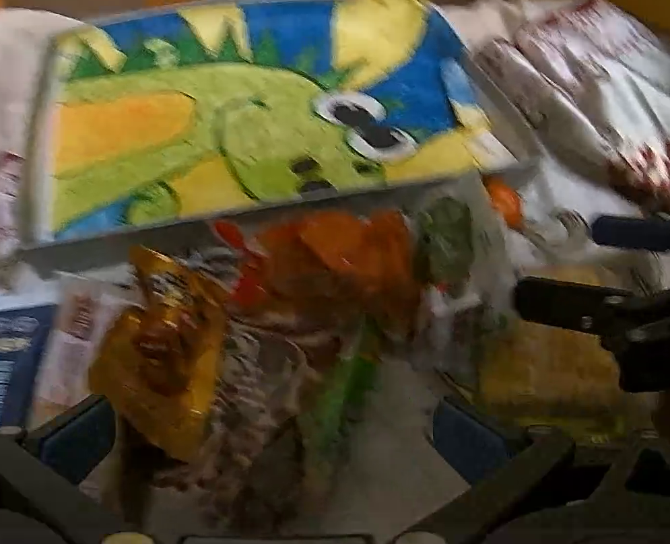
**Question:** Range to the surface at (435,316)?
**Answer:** 23.0cm

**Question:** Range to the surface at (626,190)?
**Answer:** 33.8cm

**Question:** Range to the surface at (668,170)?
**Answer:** 35.3cm

